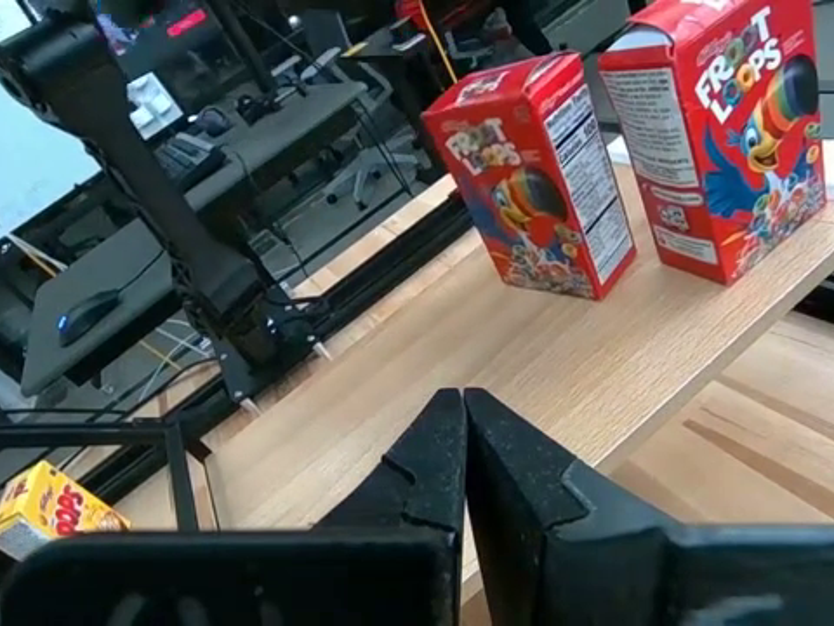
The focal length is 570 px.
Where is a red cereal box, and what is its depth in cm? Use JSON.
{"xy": [709, 63], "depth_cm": 22.0}
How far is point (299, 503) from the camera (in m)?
0.301
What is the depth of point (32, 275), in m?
3.172
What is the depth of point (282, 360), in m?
0.682
